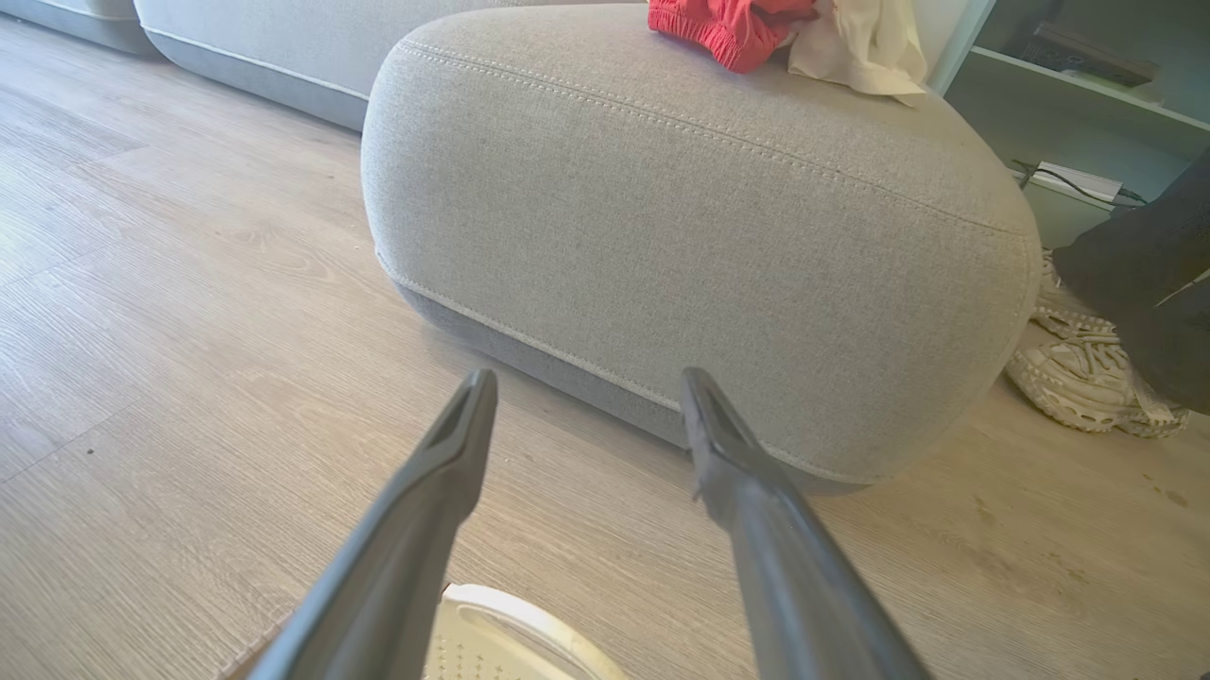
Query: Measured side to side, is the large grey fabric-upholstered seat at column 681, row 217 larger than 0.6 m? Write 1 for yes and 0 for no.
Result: 0
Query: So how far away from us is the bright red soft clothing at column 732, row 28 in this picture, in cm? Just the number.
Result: 31.9
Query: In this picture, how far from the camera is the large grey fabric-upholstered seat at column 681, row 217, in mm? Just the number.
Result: 322
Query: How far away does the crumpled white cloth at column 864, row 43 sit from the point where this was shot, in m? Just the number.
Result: 0.335
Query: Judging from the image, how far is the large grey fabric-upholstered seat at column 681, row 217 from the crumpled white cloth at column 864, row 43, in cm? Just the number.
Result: 19.6
